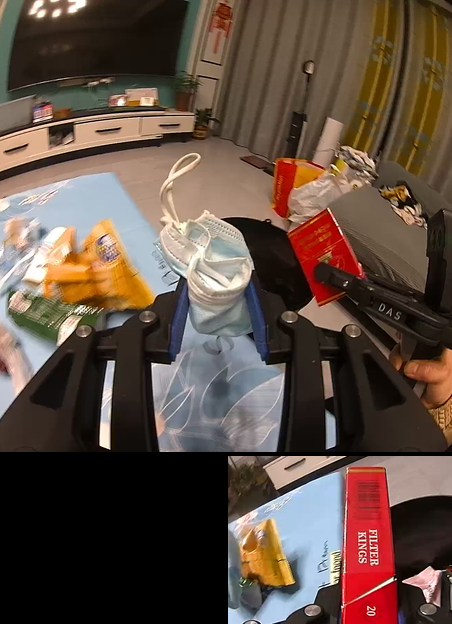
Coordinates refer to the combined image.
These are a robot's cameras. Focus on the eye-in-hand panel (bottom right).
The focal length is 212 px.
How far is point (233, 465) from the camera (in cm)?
202.7
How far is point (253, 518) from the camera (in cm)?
60.0
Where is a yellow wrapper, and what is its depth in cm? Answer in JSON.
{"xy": [268, 554], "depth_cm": 27.4}
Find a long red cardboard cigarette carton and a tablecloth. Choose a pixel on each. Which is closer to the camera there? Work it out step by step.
Long red cardboard cigarette carton: at (368, 544), depth ≈ 9.5 cm
Tablecloth: at (306, 513), depth ≈ 47.1 cm
Compare the depths: 9.5 < 47.1
Closer to the camera: long red cardboard cigarette carton
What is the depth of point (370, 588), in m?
0.083
